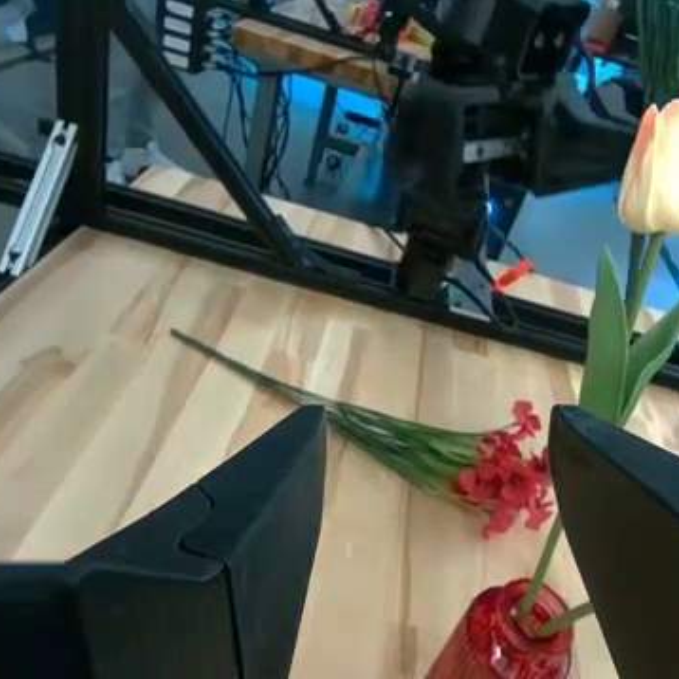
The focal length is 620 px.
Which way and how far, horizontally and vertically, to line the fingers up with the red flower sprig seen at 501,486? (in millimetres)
67 millimeters to the right, 212 millimeters down

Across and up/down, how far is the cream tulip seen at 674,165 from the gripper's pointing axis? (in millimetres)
82 millimeters to the right, 35 millimeters up

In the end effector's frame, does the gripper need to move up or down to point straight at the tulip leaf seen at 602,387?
down

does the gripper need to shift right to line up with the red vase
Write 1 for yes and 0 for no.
1

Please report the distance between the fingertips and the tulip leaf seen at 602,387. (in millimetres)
145 millimeters

